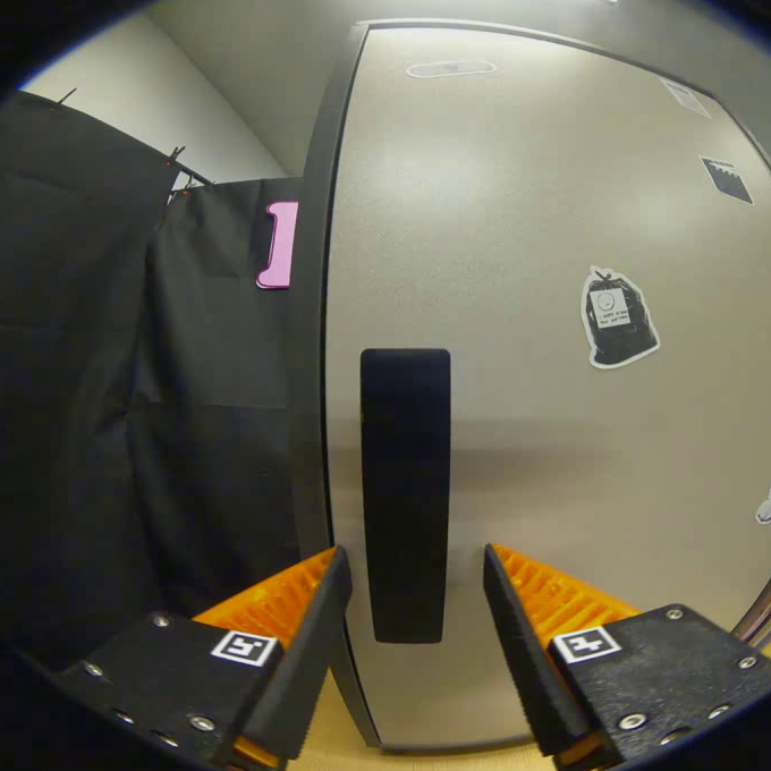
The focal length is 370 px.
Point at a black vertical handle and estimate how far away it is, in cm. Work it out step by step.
Pixel: (406, 492)
Endpoints: (363, 496), (449, 496)
Size in pixels = 449 - 363 = 86 px
True size ≈ 3.3 cm
Distance = focal length × true size / size in pixels = 370 × 3.3 / 86 = 14.2 cm
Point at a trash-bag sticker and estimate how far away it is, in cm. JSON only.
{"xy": [618, 318], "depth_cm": 14.9}
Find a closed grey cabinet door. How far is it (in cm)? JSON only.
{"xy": [572, 446], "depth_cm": 15.0}
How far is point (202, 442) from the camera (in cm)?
75.2
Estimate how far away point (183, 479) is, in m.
0.739
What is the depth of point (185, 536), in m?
0.722
